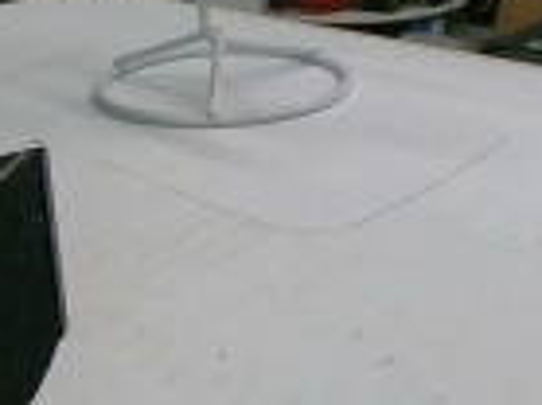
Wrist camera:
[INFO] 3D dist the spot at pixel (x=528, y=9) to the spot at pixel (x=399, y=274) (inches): 99.8
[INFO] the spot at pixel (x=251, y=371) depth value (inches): 8.9
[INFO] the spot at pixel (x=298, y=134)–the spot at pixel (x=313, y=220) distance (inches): 3.5
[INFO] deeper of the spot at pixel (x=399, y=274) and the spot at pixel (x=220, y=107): spot at pixel (x=220, y=107)
